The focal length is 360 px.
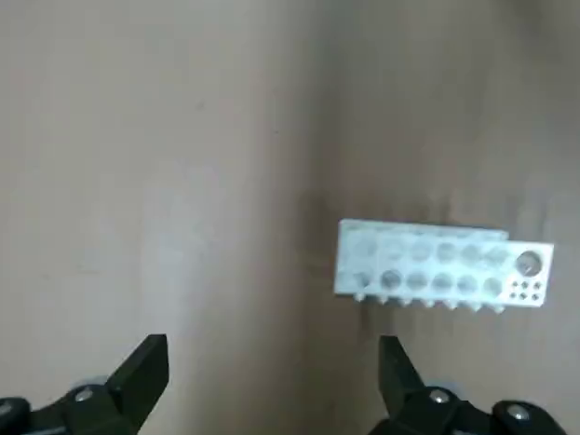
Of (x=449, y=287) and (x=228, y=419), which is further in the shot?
(x=228, y=419)

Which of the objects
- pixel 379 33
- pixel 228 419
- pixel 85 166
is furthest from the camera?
pixel 228 419

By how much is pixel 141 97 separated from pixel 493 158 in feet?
1.531

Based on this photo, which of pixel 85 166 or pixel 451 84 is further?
pixel 85 166

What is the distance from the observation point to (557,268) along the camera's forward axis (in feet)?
1.573

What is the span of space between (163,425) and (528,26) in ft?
2.410

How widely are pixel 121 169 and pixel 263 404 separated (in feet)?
1.268

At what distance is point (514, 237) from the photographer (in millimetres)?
477

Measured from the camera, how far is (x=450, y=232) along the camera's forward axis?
0.471m

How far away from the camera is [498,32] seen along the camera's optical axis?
17.62 inches

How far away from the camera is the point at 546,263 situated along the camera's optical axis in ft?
1.255

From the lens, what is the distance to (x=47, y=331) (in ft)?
1.698

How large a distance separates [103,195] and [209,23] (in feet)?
0.865

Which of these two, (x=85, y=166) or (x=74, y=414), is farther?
(x=85, y=166)

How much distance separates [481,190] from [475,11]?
22.3 centimetres

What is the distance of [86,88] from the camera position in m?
0.474

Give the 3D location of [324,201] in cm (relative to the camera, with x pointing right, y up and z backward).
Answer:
(4.6, 2.1, -48.1)

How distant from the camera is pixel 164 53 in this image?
0.465 meters

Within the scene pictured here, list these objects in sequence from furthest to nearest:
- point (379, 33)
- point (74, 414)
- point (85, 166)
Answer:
point (85, 166)
point (379, 33)
point (74, 414)

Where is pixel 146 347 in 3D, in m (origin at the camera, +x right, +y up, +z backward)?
(-0.050, -0.046, -0.126)

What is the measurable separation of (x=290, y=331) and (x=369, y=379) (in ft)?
0.439

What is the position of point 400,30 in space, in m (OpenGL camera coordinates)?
(0.139, 0.235, -0.451)

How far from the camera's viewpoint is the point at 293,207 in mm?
483
